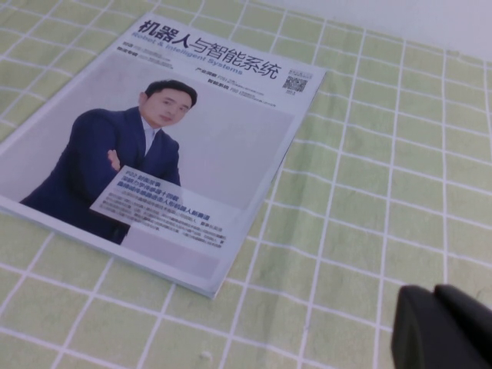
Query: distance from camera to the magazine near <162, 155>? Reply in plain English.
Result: Roughly 402mm from the viewpoint.
